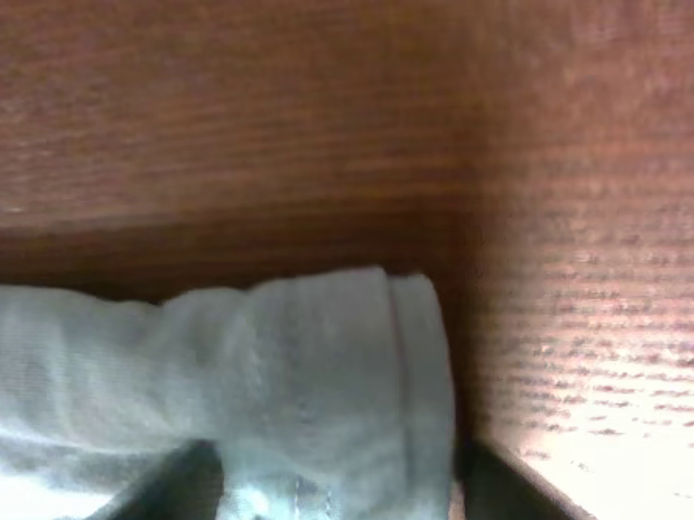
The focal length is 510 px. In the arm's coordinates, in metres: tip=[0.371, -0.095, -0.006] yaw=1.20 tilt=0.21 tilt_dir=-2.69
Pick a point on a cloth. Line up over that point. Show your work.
Cloth: pixel (31, 390)
Spot straight below the gripper: (339, 463)
Gap right in the picture ≈ -0.059 m
Gap up in the picture ≈ 0.014 m
Picture right, in the arm's axes = (cos(yaw), sin(yaw)) = (cos(1.20), sin(1.20)) = (0.362, 0.932)
Picture up, in the arm's axes = (-sin(yaw), cos(yaw)) = (-0.932, 0.362)
Move = gap right × picture right + gap up × picture up = -0.059 × (0.362, 0.932) + 0.014 × (-0.932, 0.362) = (-0.034, -0.050) m
New position = tip + move = (0.371, -0.095) + (-0.034, -0.050) = (0.337, -0.145) m
Length of the move = √((-0.034)² + (-0.050)²) = 0.060 m
Lined up to begin with (within 0.02 m)? 0.060 ≥ 0.02, so no
